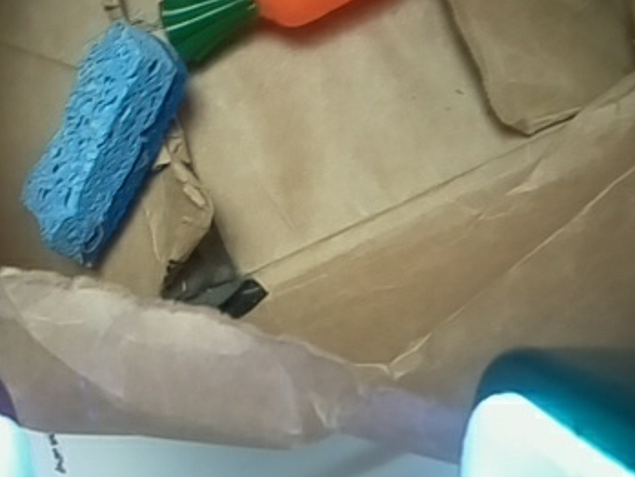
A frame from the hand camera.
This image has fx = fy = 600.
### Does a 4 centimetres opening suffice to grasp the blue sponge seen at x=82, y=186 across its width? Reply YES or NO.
YES

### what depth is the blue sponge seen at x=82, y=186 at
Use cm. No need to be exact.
17 centimetres

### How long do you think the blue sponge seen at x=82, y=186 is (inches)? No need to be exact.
3 inches

